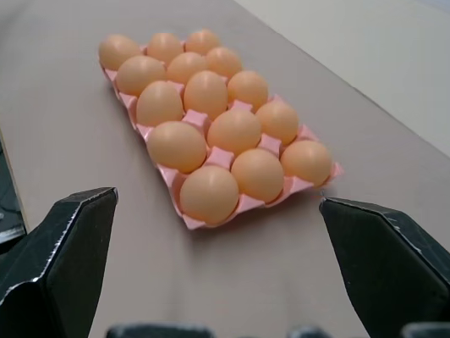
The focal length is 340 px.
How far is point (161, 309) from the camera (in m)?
0.204
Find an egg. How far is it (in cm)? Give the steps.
Position in the image: (208, 192)
Edges: (183, 185), (237, 203)
Size in pixels = sqrt((237 - 183)^2 + (203 - 185)^2) = 57 px
True size ≈ 3.9 cm
Depth = focal length * true size / size in pixels = 340 * 3.9 / 57 = 23.3 cm
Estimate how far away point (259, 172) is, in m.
0.235
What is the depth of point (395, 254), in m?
0.069
